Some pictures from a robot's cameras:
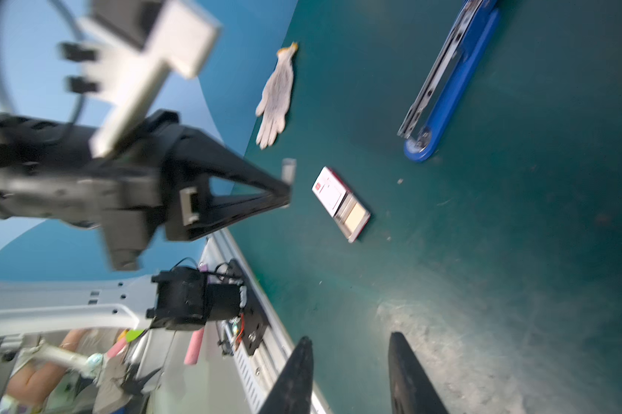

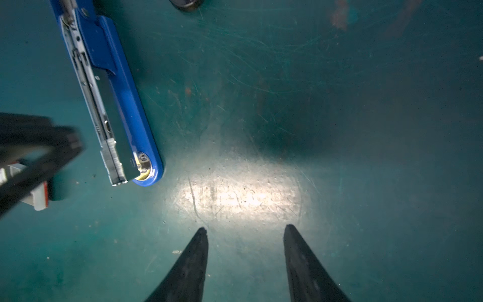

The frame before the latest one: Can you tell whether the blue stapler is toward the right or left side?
right
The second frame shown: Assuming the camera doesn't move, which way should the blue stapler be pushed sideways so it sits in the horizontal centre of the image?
right
